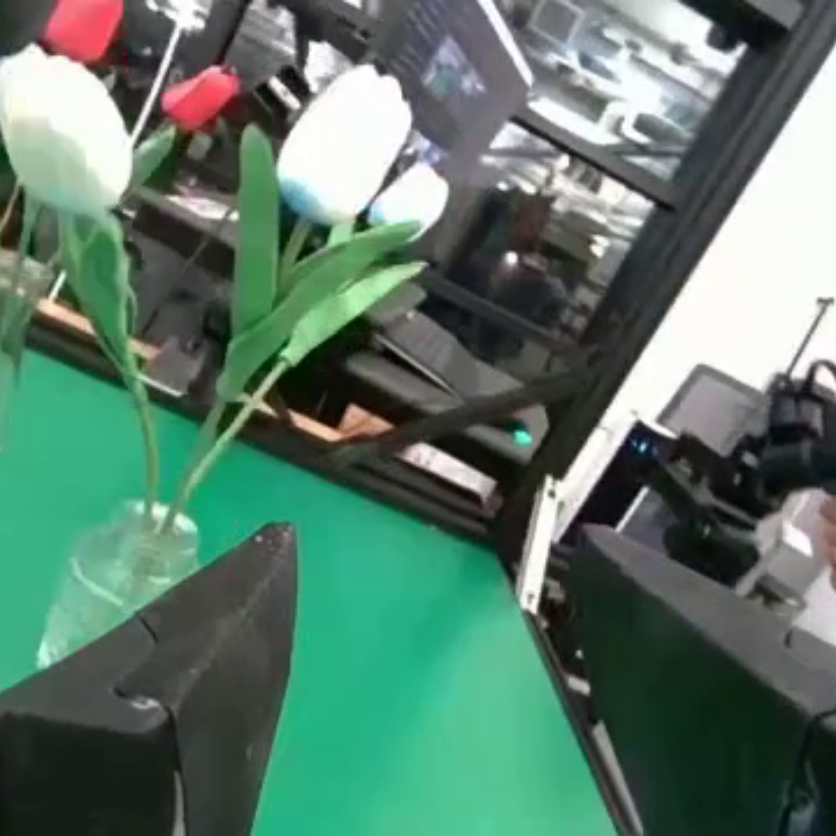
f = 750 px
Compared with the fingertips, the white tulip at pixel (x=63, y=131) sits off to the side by 9.3 cm left.
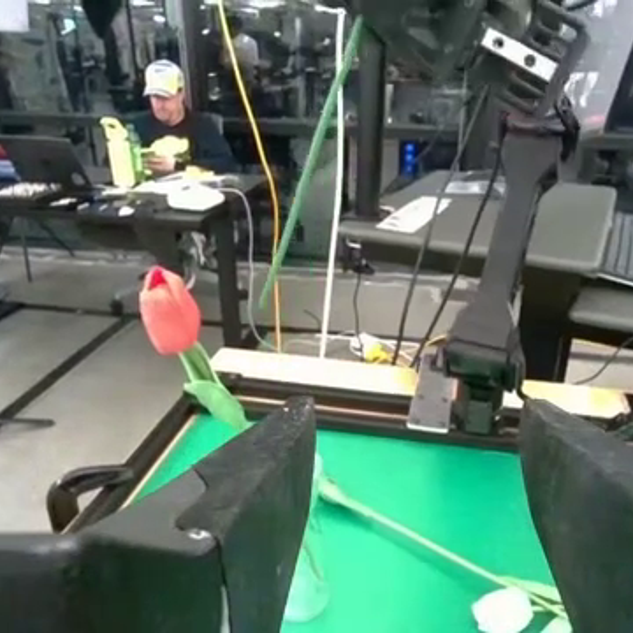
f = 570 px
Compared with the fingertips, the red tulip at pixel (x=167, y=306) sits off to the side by 11.8 cm left.
